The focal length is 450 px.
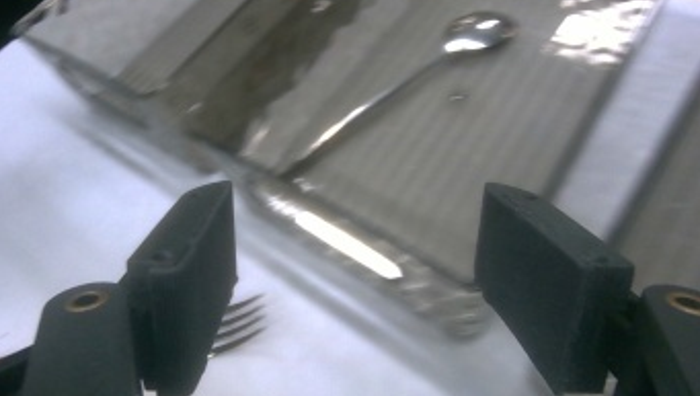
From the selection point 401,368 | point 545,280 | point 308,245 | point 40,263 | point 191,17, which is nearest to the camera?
point 545,280

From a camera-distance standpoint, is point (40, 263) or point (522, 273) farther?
point (40, 263)

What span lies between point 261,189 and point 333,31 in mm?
169

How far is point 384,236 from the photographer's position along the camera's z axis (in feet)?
0.789

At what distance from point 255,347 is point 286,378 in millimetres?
22

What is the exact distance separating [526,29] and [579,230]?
0.258 m

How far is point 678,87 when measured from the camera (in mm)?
257

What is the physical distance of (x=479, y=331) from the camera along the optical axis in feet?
0.687

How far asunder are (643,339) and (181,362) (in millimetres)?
68

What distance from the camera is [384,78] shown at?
297 mm

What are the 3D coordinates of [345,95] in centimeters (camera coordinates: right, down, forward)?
(-0.3, -6.8, 29.5)

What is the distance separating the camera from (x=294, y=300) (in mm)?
232

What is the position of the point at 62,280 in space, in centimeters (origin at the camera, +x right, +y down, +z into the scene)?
(-17.6, 5.0, 26.0)

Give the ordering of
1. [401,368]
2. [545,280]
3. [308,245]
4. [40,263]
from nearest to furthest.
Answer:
[545,280] < [401,368] < [308,245] < [40,263]

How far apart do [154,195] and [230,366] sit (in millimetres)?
125

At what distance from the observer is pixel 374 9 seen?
333mm

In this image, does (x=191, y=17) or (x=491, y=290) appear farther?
(x=191, y=17)

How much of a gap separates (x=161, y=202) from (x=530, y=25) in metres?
0.268

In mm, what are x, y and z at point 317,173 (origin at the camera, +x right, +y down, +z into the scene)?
(-20, -15, 267)

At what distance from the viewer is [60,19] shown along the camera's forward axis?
298mm

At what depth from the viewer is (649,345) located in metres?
0.065

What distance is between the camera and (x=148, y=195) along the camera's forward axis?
0.926 ft

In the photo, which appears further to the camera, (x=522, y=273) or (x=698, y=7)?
(x=698, y=7)
